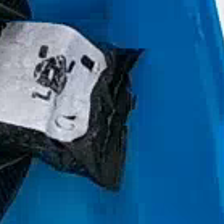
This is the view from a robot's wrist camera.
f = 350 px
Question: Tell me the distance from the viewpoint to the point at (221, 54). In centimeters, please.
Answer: 19.0

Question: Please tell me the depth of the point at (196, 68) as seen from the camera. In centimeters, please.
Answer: 19.7

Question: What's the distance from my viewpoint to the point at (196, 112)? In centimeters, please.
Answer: 19.6

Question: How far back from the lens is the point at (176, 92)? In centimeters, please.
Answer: 21.2

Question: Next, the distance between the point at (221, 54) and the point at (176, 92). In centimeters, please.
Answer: 3.7

